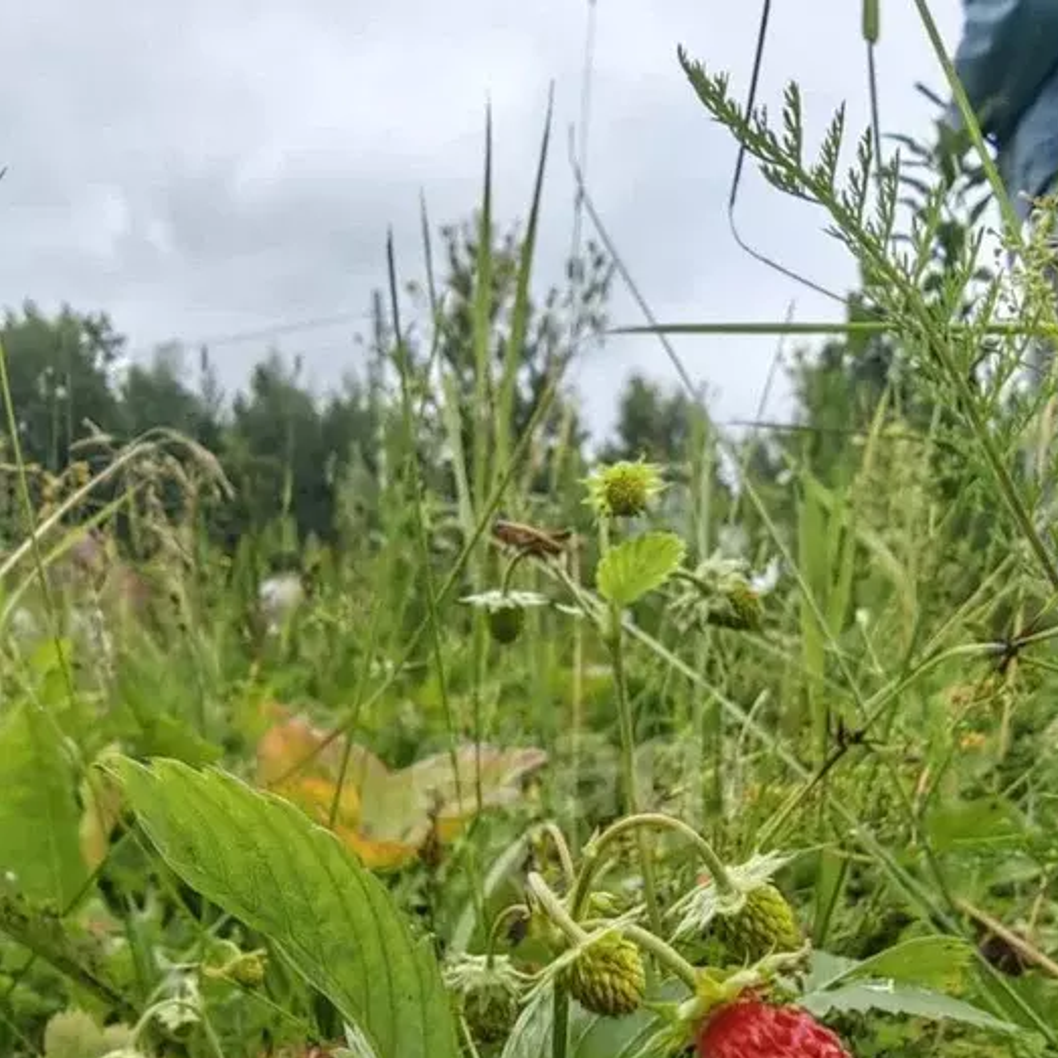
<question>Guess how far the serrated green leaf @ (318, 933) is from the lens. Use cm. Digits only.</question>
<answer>16.4</answer>
